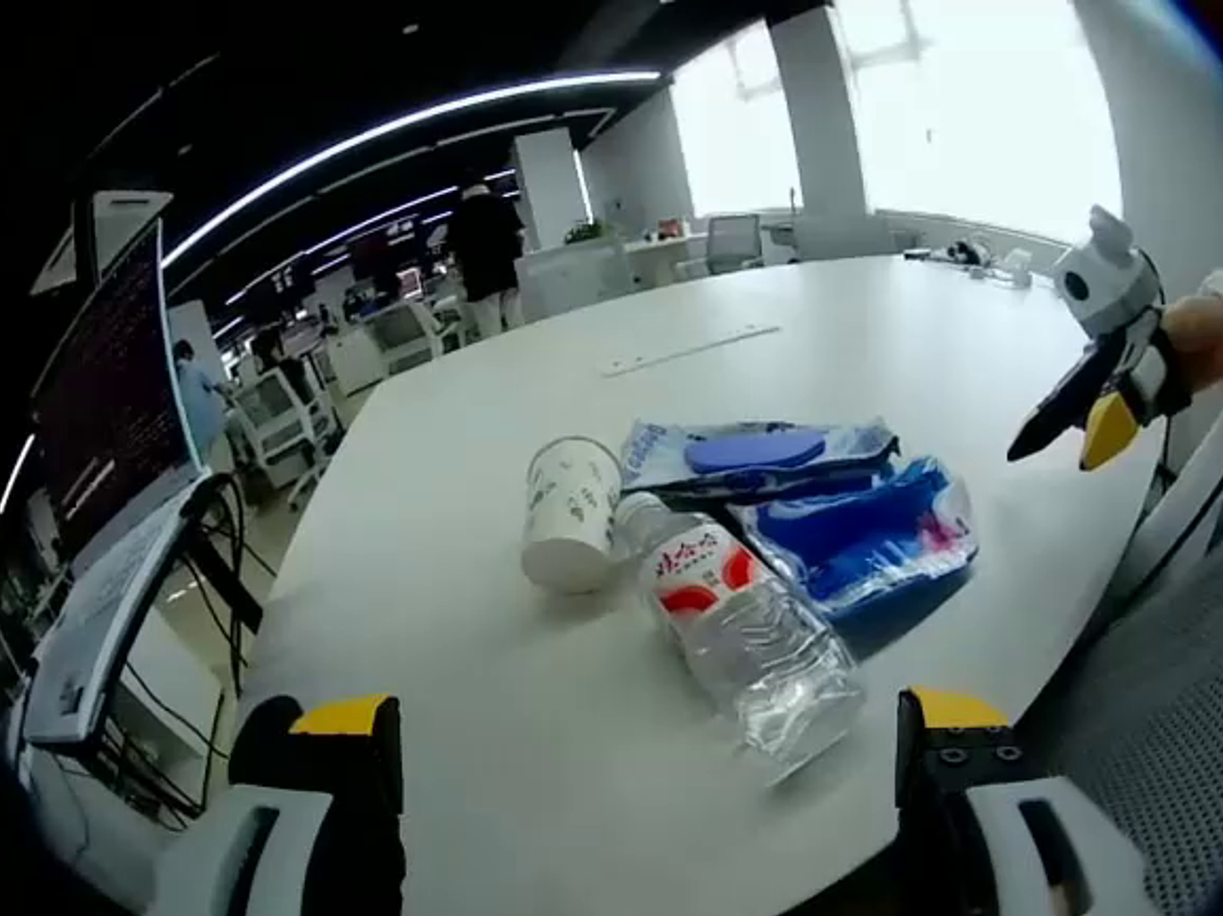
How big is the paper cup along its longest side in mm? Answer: approx. 98 mm
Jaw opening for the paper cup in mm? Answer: approx. 52 mm
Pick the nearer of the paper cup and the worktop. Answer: the worktop
